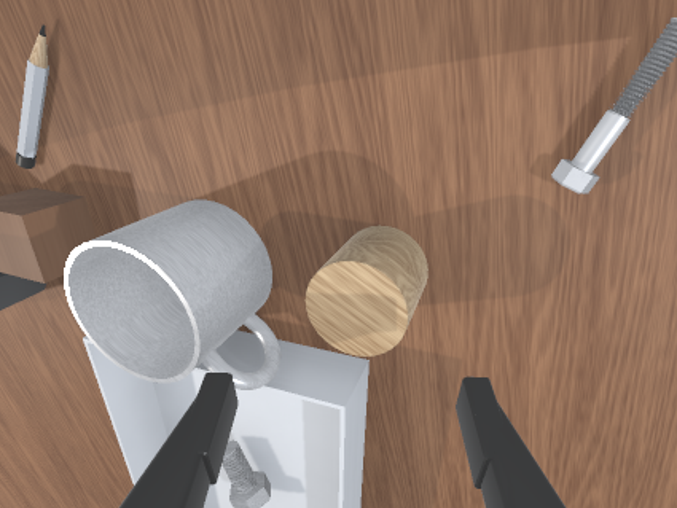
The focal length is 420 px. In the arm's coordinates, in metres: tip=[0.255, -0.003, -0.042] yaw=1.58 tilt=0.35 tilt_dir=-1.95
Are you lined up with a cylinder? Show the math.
Cylinder: at (368, 292)
Spot straight below the gripper: (388, 313)
Offset right in the image: about -0.010 m
Offset up in the image: about 0.010 m
Image right, in the arm's axes = (cos(yaw), sin(yaw)) = (cos(1.58), sin(1.58)) = (-0.009, 1.000)
Image up, in the arm's axes = (-sin(yaw), cos(yaw)) = (-1.000, -0.009)
Move = offset right * image right + offset up * image up = -0.010 * (-0.009, 1.000) + 0.010 * (-1.000, -0.009) = (-0.010, -0.010) m
Target = tip + move = (0.255, -0.003) + (-0.010, -0.010) = (0.245, -0.013) m
Length of the move = sqrt((-0.010)^2 + (-0.010)^2) = 0.014 m
Lined up (within 0.02 m)? 0.014 < 0.02, so yes
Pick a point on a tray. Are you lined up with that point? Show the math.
Tray: at (292, 459)
Spot straight below the gripper: (388, 313)
Offset right in the image: about -0.084 m
Offset up in the image: about -0.188 m
Image right, in the arm's axes = (cos(yaw), sin(yaw)) = (cos(1.58), sin(1.58)) = (-0.009, 1.000)
Image up, in the arm's axes = (-sin(yaw), cos(yaw)) = (-1.000, -0.009)
Move = offset right * image right + offset up * image up = -0.084 * (-0.009, 1.000) + (-0.188) * (-1.000, -0.009) = (0.189, -0.082) m
Target = tip + move = (0.255, -0.003) + (0.189, -0.082) = (0.444, -0.085) m
Length of the move = sqrt(0.189^2 + (-0.082)^2) = 0.206 m
Lined up (within 0.02 m)? 0.206 >= 0.02, so no
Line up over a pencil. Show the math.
Pencil: at (32, 102)
Spot straight below the gripper: (388, 313)
Offset right in the image: about -0.245 m
Offset up in the image: about 0.076 m
Image right, in the arm's axes = (cos(yaw), sin(yaw)) = (cos(1.58), sin(1.58)) = (-0.009, 1.000)
Image up, in the arm's axes = (-sin(yaw), cos(yaw)) = (-1.000, -0.009)
Move = offset right * image right + offset up * image up = -0.245 * (-0.009, 1.000) + 0.076 * (-1.000, -0.009) = (-0.074, -0.246) m
Target = tip + move = (0.255, -0.003) + (-0.074, -0.246) = (0.181, -0.249) m
Length of the move = sqrt((-0.074)^2 + (-0.246)^2) = 0.257 m
Lined up before moving (within 0.02 m)? 0.257 >= 0.02, so no
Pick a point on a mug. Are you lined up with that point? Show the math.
Mug: at (148, 309)
Spot straight below the gripper: (388, 313)
Offset right in the image: about -0.164 m
Offset up in the image: about -0.041 m
Image right, in the arm's axes = (cos(yaw), sin(yaw)) = (cos(1.58), sin(1.58)) = (-0.009, 1.000)
Image up, in the arm's axes = (-sin(yaw), cos(yaw)) = (-1.000, -0.009)
Move = offset right * image right + offset up * image up = -0.164 * (-0.009, 1.000) + (-0.041) * (-1.000, -0.009) = (0.042, -0.164) m
Target = tip + move = (0.255, -0.003) + (0.042, -0.164) = (0.297, -0.167) m
Length of the move = sqrt(0.042^2 + (-0.164)^2) = 0.169 m
Lined up (within 0.02 m)? 0.169 >= 0.02, so no
